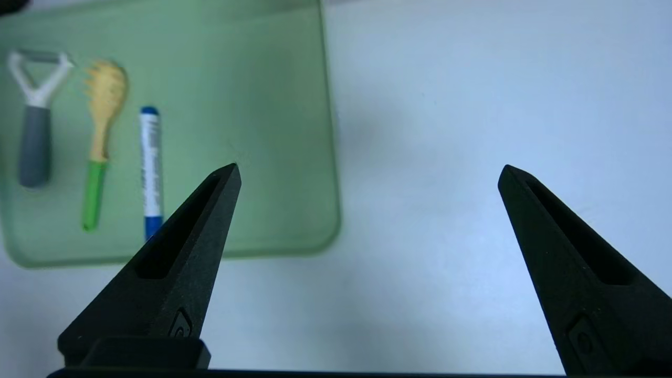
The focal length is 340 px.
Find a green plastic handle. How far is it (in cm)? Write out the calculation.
Pixel: (96, 167)
Opposite edges: (88, 231), (97, 162)
Size in pixels = sqrt((97 - 88)^2 + (231 - 162)^2) = 70 px
True size ≈ 7.8 cm
Distance from the camera = focal length * true size / size in pixels = 340 * 7.8 / 70 = 37.9 cm
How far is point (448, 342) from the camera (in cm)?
31.1
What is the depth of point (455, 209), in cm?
30.5
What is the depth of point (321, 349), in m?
0.34
